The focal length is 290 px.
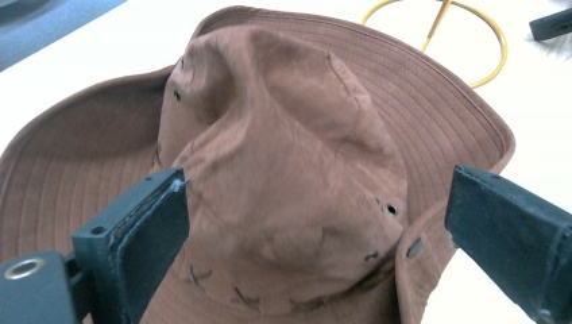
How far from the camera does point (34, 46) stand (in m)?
1.257

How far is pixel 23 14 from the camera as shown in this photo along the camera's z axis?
1.369 metres

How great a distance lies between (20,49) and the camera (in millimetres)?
1252

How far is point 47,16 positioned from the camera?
1351 millimetres

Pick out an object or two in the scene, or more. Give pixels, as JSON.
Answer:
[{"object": "floppy brown cloth brimmed hat", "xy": [283, 168]}]

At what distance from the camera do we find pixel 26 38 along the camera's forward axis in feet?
4.219
